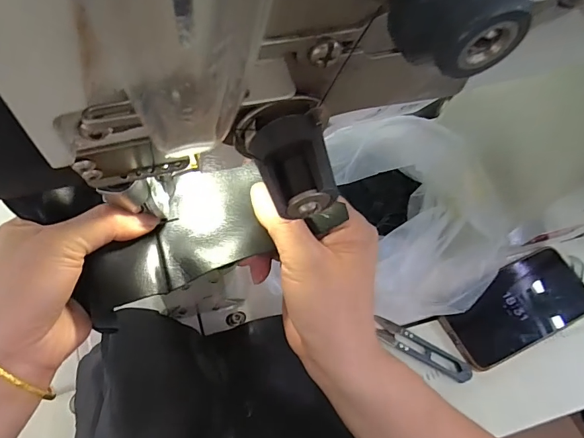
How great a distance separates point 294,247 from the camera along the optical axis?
0.772 ft

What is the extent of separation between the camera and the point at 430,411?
0.26 metres

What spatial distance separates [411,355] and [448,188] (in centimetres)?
16.1

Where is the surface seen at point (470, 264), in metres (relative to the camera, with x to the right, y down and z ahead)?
(0.155, 0.041, 0.380)

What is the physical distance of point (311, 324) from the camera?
233 mm

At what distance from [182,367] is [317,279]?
0.508 feet

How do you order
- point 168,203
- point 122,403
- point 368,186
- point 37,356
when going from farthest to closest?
point 368,186 > point 122,403 > point 168,203 > point 37,356

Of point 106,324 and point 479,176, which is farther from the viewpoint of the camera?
point 479,176

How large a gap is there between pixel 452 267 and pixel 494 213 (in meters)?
0.06

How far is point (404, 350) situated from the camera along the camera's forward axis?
409 mm

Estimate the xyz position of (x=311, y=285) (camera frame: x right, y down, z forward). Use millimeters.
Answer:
(11, 37, 232)

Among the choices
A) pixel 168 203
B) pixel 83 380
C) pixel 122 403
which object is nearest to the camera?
pixel 168 203

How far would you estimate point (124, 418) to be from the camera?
312 millimetres

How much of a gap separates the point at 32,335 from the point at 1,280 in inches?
1.19

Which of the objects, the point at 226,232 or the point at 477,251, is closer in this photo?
the point at 226,232

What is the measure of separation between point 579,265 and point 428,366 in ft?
0.70

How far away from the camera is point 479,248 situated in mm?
377

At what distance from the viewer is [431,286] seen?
15.19 inches

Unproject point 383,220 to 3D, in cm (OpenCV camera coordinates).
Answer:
(9.3, 0.3, 44.1)

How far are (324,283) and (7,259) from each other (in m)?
0.16

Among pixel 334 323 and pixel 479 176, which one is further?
pixel 479 176

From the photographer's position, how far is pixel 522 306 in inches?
17.11

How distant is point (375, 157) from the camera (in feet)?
1.11
